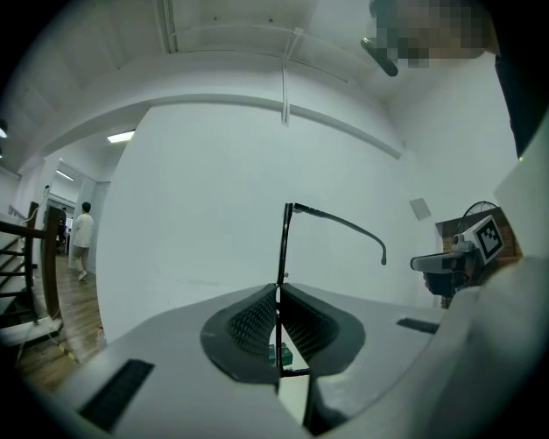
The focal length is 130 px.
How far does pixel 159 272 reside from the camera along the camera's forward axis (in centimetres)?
46.8

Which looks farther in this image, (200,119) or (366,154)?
(366,154)

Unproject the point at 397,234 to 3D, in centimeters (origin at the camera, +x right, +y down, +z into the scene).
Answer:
(95.3, 11.4, 80.0)

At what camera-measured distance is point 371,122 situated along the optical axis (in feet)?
3.158

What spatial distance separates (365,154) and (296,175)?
27.85 inches

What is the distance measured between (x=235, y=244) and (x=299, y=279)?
33.8 centimetres

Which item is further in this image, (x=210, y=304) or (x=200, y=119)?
(x=200, y=119)

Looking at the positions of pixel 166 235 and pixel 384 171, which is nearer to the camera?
pixel 166 235

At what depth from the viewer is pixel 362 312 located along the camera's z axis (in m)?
0.607

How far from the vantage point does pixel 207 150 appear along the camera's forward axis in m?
0.625

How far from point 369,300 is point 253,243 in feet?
2.597

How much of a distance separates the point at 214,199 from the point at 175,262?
0.341 meters

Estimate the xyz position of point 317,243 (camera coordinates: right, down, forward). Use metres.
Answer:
(0.217, 0.120, 0.646)

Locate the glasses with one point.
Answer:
(334, 220)

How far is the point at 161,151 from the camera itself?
0.568 m

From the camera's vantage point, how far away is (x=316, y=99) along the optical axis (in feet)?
2.745

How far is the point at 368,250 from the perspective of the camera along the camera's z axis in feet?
2.319

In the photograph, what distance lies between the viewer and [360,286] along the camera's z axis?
2.117 ft
